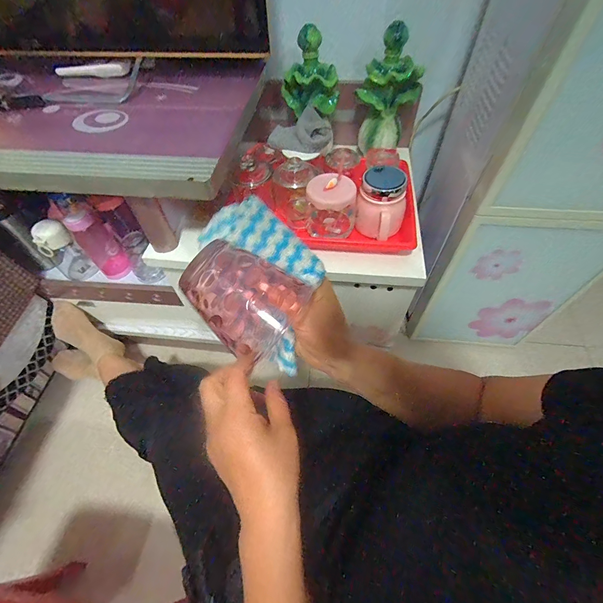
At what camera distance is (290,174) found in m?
0.586

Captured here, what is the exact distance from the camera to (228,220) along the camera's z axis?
266mm

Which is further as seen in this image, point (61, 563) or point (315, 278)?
point (61, 563)

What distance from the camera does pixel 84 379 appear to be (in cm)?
86.1

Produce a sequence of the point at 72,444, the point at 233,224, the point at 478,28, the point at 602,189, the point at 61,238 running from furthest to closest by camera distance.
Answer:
the point at 72,444 → the point at 61,238 → the point at 478,28 → the point at 602,189 → the point at 233,224

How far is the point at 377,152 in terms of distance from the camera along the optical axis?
24.64 inches

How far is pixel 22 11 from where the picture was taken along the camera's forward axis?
2.035 feet

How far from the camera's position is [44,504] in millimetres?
769

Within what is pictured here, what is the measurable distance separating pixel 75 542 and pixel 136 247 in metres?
0.649

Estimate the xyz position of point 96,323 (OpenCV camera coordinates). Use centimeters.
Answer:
(-57.4, 6.2, 86.5)

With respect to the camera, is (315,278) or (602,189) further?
(602,189)

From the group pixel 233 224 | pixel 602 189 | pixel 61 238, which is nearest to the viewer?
pixel 233 224

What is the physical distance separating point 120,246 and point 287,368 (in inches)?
25.49

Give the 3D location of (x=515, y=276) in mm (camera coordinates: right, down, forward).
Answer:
(467, -54, 674)

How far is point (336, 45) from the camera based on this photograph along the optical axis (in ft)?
2.439

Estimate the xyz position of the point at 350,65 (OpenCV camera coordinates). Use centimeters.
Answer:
(11.9, -57.7, 75.6)

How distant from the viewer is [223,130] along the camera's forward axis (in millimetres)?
685

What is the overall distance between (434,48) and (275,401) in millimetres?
813

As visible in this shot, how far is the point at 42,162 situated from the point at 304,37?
508 mm

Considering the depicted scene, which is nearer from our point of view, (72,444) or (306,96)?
(306,96)

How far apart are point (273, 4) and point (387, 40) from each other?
0.269m

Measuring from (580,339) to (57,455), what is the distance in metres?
1.504

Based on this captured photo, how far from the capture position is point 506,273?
2.201ft
